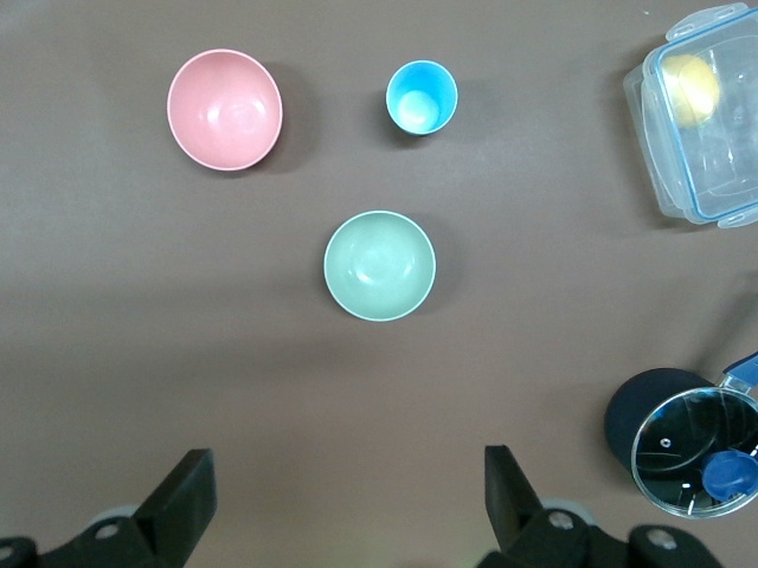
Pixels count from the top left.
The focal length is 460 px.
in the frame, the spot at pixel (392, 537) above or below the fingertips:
Below
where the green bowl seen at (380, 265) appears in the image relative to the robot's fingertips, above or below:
Above
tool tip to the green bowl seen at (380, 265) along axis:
44.1 cm
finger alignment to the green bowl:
Right by 1.4 cm; up by 3.5 cm
